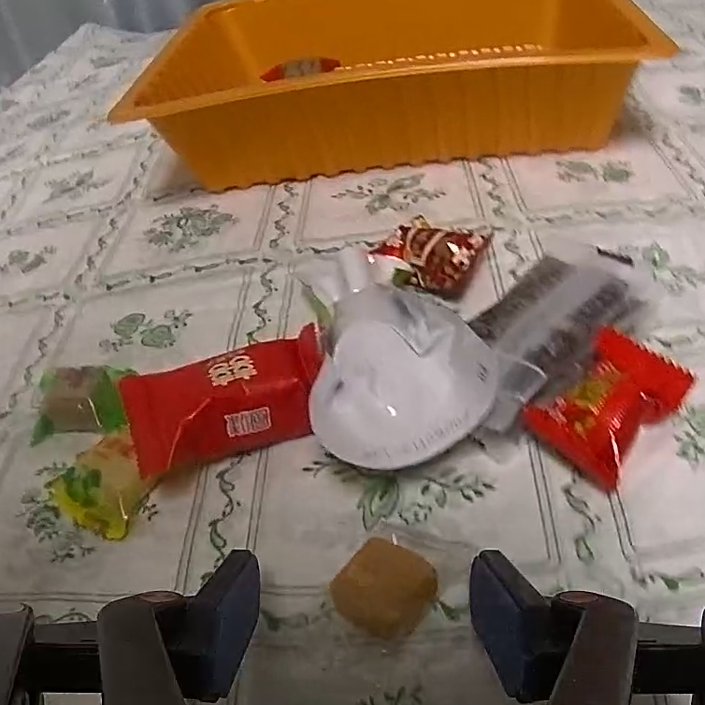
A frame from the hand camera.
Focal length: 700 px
Q: If the image were rotated 180 degrees in its own plane, which side of the small red packet at <609, 403> would the white pouch be on, left or right?
A: right
Q: Coming at the small red packet at <609, 403> from the side opposite the small brown cube candy at <386, 585>: is that the left or right in the camera image?
A: right
